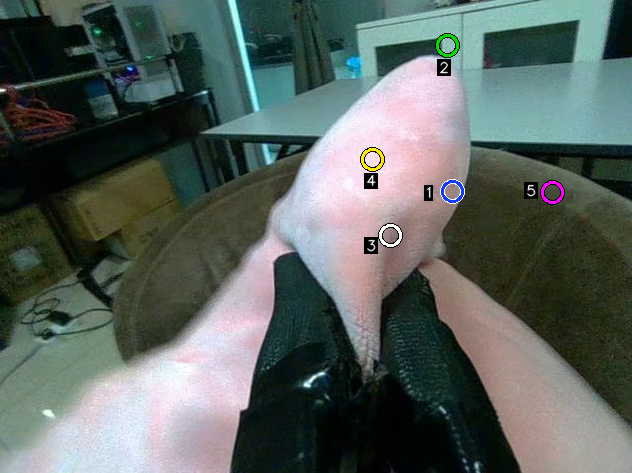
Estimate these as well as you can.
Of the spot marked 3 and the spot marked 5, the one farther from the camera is the spot marked 5.
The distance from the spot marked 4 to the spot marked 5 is 20.3 inches.
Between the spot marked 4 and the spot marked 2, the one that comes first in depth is the spot marked 4.
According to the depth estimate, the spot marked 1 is 3.2 inches from the camera.
